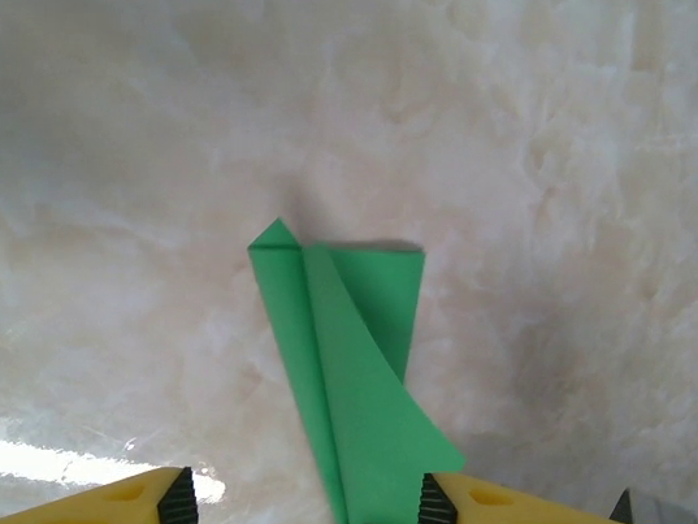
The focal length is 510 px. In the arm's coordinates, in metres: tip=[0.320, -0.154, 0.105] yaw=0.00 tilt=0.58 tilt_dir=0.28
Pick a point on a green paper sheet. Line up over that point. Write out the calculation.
Green paper sheet: at (341, 304)
Going straight down, the gripper lands at: (160, 341)
Gap right in the image: about 0.060 m
Gap up in the image: about 0.008 m
Image right, in the arm's axes = (cos(yaw), sin(yaw)) = (cos(0.00), sin(0.00)) = (1.000, 0.000)
Image up, in the arm's axes = (-sin(yaw), cos(yaw)) = (0.000, 1.000)
Move = gap right * image right + gap up * image up = 0.060 * (1.000, 0.000) + 0.008 * (0.000, 1.000) = (0.060, 0.008) m
Target = tip + move = (0.320, -0.154) + (0.060, 0.008) = (0.380, -0.146) m
Length of the move = sqrt(0.060^2 + 0.008^2) = 0.061 m
Lined up before the move (within 0.02 m)? 0.061 >= 0.02, so no
